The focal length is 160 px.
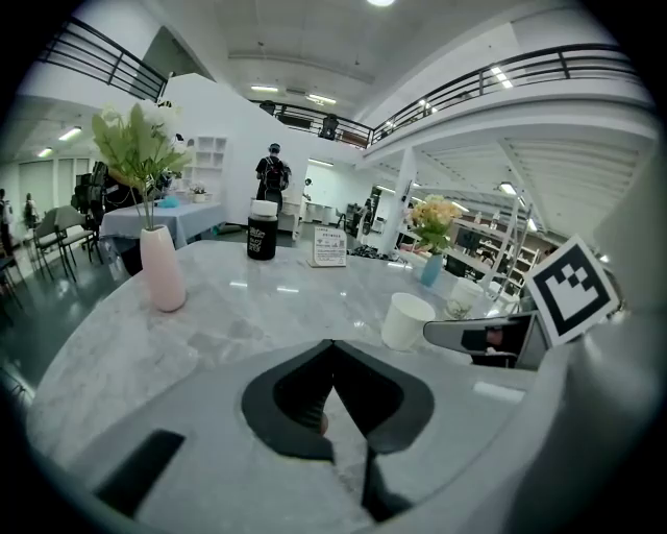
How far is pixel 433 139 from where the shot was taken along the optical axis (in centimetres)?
192.3

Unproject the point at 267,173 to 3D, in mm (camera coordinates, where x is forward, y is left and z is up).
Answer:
(2295, 1095, 1463)

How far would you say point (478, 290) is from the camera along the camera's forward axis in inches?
11.42

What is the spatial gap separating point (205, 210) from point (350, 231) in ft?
14.845

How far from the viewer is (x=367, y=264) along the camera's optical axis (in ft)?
1.911

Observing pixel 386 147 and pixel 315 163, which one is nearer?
pixel 386 147

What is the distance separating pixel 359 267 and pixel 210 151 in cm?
370.4

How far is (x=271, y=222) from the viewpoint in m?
0.396

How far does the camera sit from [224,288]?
0.884ft

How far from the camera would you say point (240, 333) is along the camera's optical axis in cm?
19.2

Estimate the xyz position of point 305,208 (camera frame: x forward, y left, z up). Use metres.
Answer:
(4.956, 0.903, 1.765)

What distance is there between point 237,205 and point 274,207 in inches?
125.46

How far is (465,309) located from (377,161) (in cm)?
478.1

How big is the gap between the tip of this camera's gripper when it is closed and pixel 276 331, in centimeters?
14.9

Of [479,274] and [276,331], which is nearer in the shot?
[276,331]

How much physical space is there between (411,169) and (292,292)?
3401mm

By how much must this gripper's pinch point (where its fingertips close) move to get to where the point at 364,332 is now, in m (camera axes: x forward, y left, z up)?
(0.144, -0.045, -0.068)

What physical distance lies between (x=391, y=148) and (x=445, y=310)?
13.301 feet

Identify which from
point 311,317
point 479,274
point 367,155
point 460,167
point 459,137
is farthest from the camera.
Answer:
point 367,155

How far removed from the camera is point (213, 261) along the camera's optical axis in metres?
0.348

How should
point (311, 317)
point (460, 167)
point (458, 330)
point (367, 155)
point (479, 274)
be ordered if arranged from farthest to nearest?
point (367, 155)
point (460, 167)
point (479, 274)
point (311, 317)
point (458, 330)

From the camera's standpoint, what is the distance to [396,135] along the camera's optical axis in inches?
109.05

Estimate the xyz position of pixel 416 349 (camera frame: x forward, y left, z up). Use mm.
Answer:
(231, -142, -151)

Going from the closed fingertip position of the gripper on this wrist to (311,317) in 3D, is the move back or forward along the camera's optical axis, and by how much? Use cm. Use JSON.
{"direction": "forward", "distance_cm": 15.1}

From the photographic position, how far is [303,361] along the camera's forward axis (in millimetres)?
75

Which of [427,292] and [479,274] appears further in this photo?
[479,274]

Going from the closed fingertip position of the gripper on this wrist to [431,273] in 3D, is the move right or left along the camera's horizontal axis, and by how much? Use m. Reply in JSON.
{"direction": "right", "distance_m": 0.331}
